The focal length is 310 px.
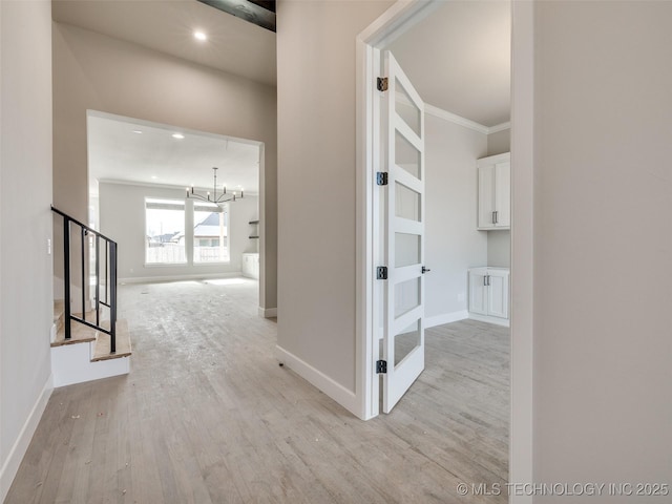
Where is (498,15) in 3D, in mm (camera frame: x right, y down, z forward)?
(1351, -1972, 2566)

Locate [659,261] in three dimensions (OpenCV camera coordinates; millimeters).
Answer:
(899, 28, 855)

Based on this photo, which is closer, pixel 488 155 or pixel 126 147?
pixel 488 155

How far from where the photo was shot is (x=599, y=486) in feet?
3.18

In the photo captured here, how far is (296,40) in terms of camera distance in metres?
2.58

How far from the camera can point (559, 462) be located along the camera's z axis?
105cm

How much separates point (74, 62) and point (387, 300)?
4.23 m

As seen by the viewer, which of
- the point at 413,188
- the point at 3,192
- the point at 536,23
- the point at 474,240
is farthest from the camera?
the point at 474,240

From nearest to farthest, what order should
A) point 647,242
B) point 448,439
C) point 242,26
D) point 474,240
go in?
point 647,242
point 448,439
point 242,26
point 474,240

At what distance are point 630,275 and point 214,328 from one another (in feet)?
13.6

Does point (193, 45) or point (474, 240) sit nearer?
point (193, 45)

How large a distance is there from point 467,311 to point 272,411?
3.62 metres

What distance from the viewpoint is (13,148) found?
1601 mm

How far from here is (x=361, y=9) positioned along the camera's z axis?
6.36 feet

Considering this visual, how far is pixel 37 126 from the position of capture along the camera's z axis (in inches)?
81.0

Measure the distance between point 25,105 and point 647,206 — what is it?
9.64ft

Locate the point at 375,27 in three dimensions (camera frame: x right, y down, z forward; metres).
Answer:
(0.23, -1.32, 1.82)

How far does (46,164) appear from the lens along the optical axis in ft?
7.68

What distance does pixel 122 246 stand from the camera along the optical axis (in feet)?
30.0

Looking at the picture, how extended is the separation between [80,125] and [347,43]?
3.22 meters

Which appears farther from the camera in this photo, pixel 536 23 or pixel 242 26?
pixel 242 26

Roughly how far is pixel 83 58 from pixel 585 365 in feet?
16.4

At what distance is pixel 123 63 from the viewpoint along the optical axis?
3598 mm
